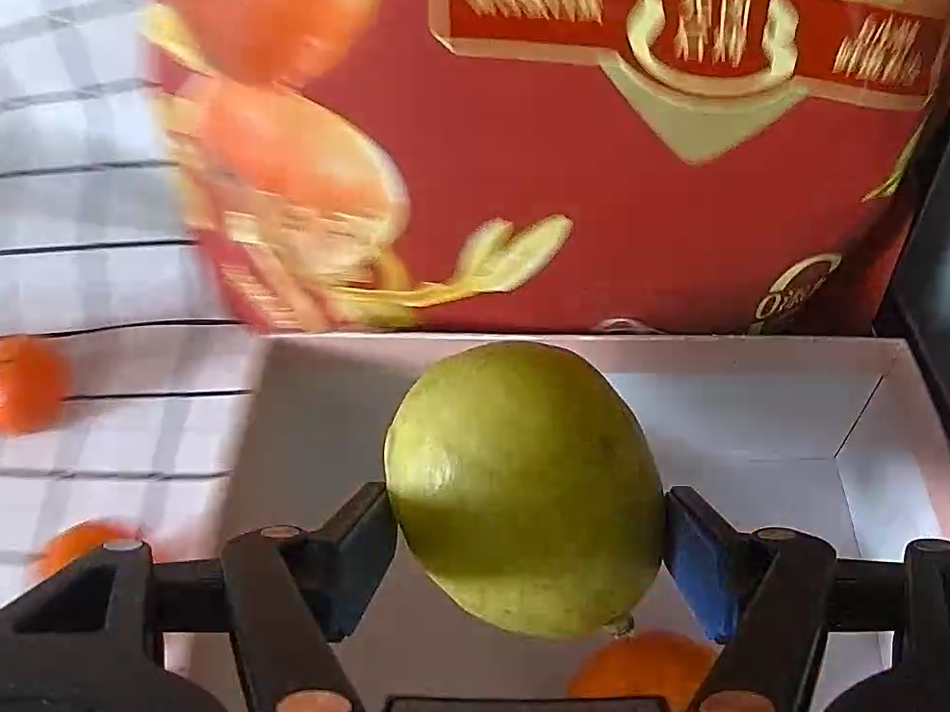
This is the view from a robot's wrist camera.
Which way should the wrist camera pan, right or left, to bring the white box seen at (869, 398) to the middle of the image?
[A] right
[B] left
-> A
Turning the image 90 degrees clockwise, in which half would the white box seen at (869, 398) land, top or bottom?
[A] top
[B] bottom
-> B
